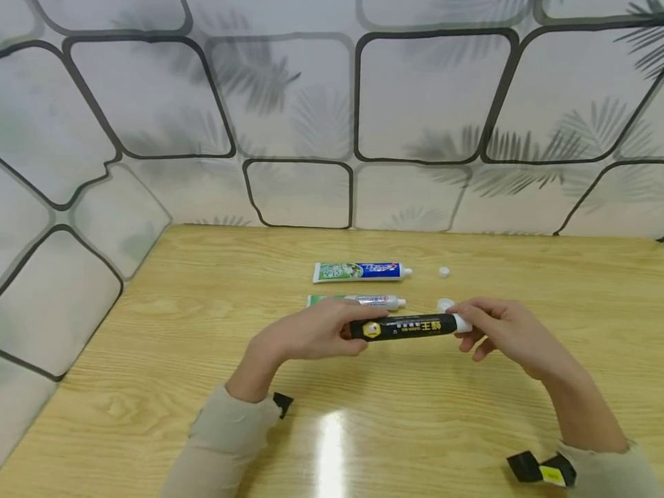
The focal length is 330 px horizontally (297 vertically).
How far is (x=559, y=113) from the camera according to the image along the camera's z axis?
1.515 ft

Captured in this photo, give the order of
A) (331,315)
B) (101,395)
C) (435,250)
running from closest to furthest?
(331,315) < (101,395) < (435,250)

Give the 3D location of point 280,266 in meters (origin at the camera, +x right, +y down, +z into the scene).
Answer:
(-0.097, 0.037, 0.624)

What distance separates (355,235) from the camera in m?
0.691

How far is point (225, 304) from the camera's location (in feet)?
1.865

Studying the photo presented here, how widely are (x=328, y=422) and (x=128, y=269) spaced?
1.500 ft

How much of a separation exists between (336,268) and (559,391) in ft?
1.170

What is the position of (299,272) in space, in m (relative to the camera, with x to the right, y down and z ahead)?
(-0.060, 0.049, 0.610)

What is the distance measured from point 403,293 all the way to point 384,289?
1.27 inches

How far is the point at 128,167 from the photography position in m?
0.568

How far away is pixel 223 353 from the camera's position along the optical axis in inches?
19.78

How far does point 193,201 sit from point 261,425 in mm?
482

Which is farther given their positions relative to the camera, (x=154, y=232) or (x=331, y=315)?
(x=154, y=232)

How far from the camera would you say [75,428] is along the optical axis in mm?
433

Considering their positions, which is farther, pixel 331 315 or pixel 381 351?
pixel 381 351

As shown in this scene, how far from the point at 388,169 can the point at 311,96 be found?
17.9 centimetres

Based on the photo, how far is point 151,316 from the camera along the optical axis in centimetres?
55.7

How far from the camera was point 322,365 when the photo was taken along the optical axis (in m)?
0.494

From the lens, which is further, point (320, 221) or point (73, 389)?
point (320, 221)

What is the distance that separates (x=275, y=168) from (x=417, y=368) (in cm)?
42.3

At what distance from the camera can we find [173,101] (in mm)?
485

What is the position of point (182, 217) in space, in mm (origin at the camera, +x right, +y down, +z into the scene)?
(-319, -74, 700)

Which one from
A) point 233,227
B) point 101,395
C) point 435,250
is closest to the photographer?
point 101,395
